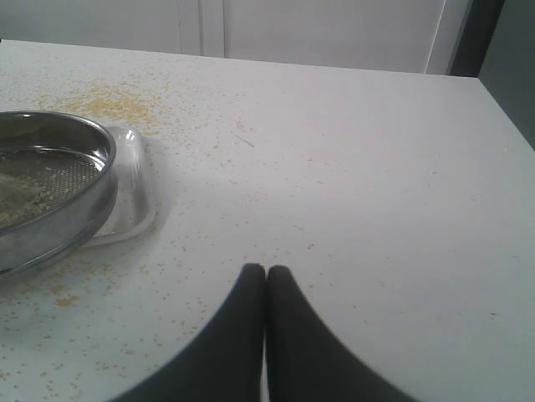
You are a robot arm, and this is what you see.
### Is the end effector's horizontal position to the right of the sieve at (x=63, y=172)? Yes or no?
yes

### is the tray at (x=138, y=197) right of my fingertips? Yes or no?
no

### Is 20 inches forward too far, in the sense that the gripper's fingertips would go past the tray at (x=138, y=197)? Yes or no?
yes

